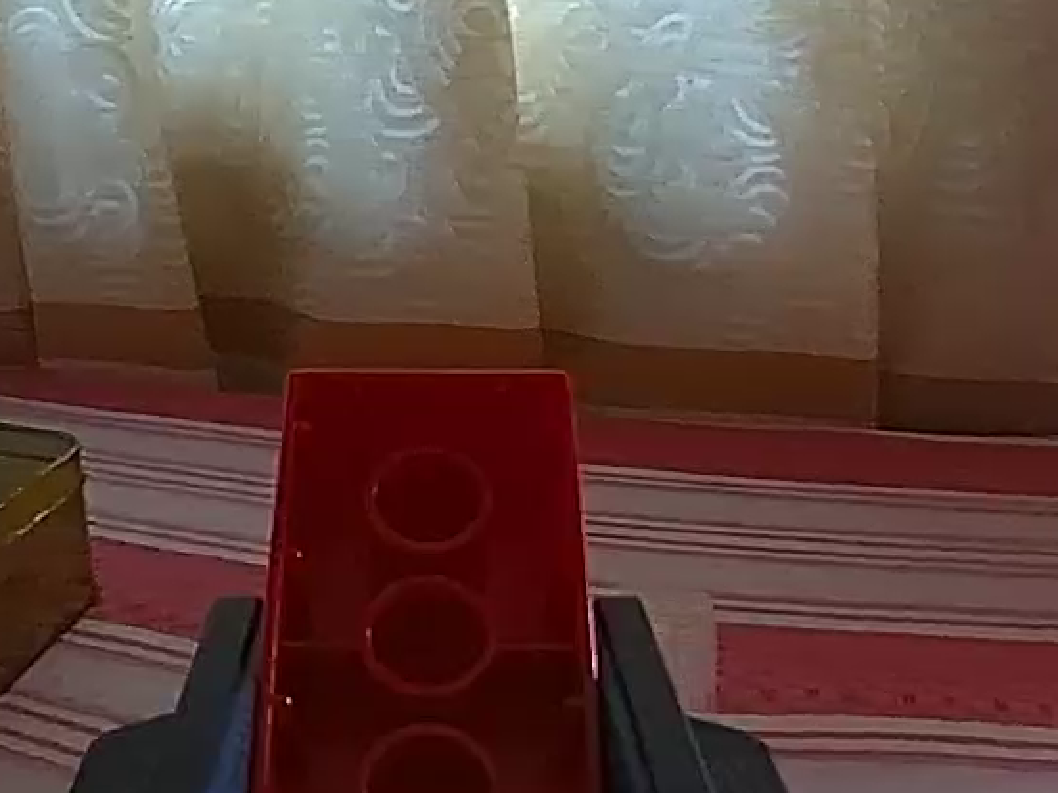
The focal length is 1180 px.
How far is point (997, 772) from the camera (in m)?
0.263
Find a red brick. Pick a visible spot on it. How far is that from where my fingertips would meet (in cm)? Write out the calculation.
Where the fingertips would meet: pixel (429, 650), depth: about 12.9 cm
Red brick: pixel (426, 673), depth: about 10.6 cm
Ahead = object depth - fingertip depth = 10.6 - 12.9 = -2.3 cm
Right of the fingertips: about 0.0 cm
Down from the fingertips: about -0.4 cm
Distance = sqrt(ahead^2 + right^2 + down^2) = sqrt((-2.3)^2 + 0.0^2 + (-0.4)^2) = 2.3 cm
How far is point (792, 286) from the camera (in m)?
0.488
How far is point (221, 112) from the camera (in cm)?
55.9
